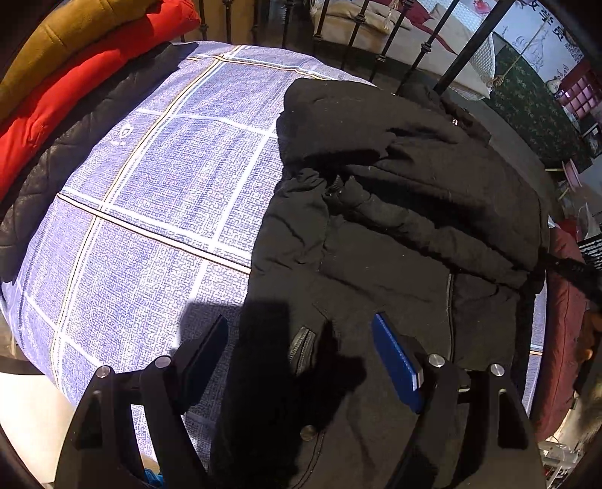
**Question:** Find out if the bed located at (143, 210) is farther than 40 cm from the camera
Reply YES or NO.
**Answer:** NO

**Question:** Work out which of point (269, 268) and point (418, 362) is closer to the camera.
**Answer:** point (418, 362)

**Question:** Which object, point (394, 356) or point (159, 193), has more distance to the camera?
**Answer:** point (159, 193)

**Question:** How far does the camera sit from point (409, 258) in cm? Leave out the unit.
**Answer:** 22

